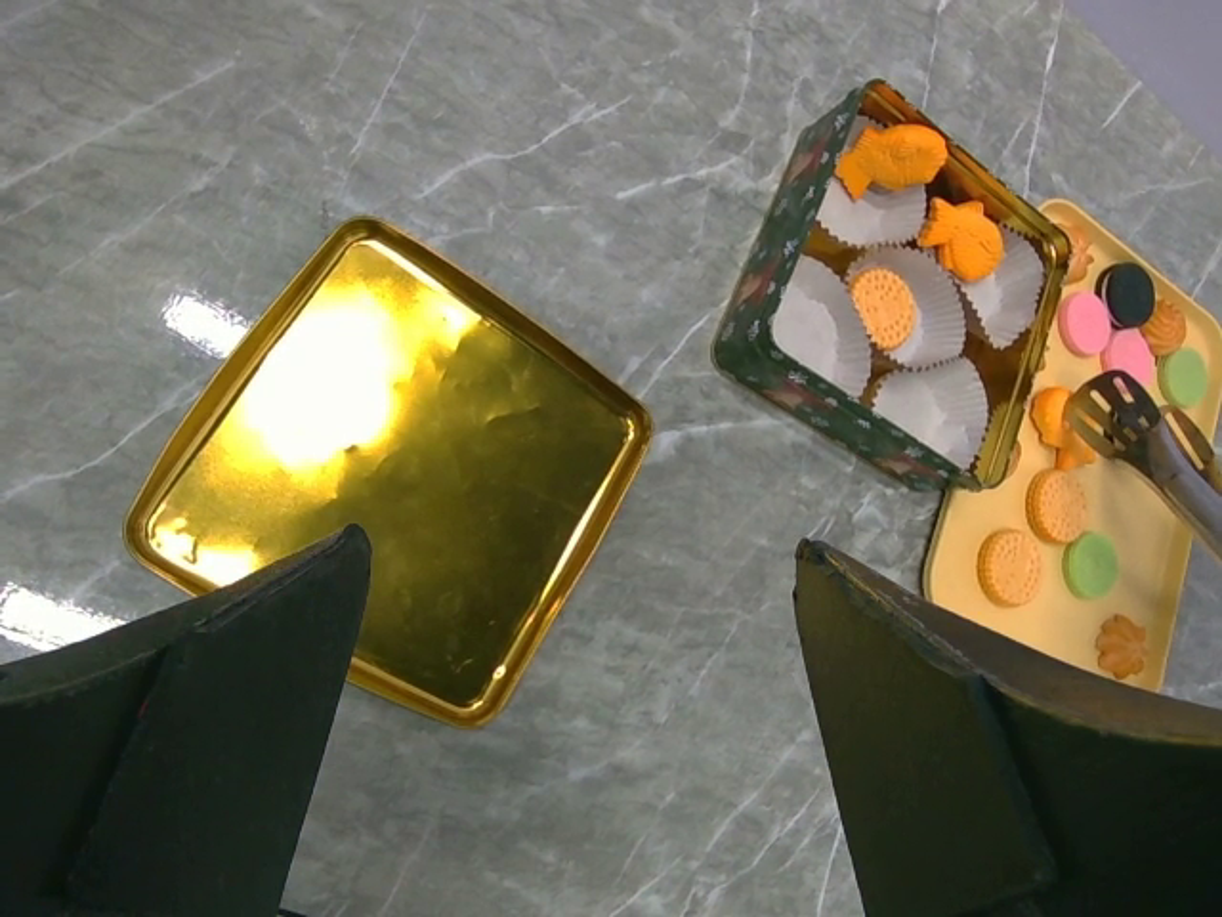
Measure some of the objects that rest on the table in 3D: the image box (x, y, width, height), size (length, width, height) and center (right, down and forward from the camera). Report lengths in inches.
- green tin box: [712, 80, 357, 411], [7.4, 7.2, 2.0], [6.5, -3.5, 16.8] in

